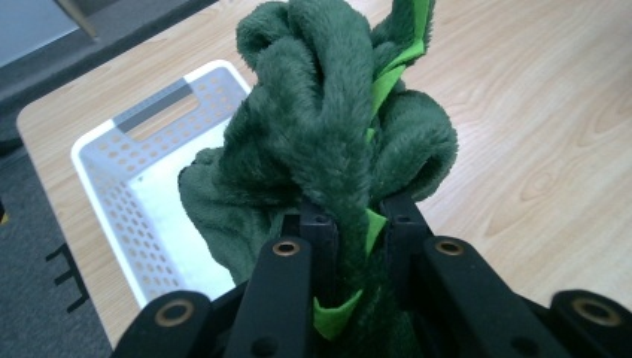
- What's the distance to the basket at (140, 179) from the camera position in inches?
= 14.2
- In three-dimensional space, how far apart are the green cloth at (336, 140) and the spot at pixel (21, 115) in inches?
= 20.1
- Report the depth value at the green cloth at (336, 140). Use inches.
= 3.1
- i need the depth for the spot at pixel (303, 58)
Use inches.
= 3.4
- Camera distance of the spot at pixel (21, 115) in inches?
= 16.1
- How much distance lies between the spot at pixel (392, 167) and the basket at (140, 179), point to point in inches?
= 13.7
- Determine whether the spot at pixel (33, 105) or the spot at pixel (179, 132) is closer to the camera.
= spot at pixel (179, 132)
